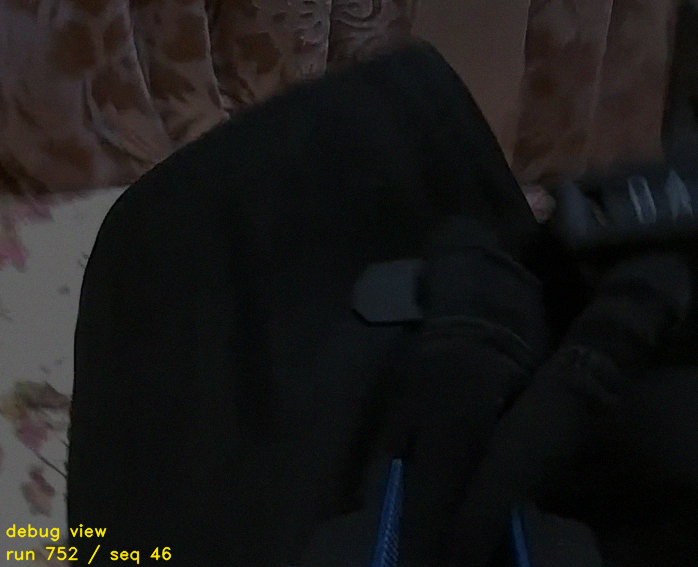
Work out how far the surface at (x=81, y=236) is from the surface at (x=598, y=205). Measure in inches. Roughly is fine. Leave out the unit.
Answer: 16
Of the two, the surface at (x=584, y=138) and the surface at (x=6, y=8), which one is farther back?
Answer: surface at (x=584, y=138)
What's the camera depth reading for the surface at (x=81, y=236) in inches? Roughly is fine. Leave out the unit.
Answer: 16
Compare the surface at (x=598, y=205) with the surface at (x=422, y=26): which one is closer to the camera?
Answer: surface at (x=598, y=205)
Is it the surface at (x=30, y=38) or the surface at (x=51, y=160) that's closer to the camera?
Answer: surface at (x=30, y=38)
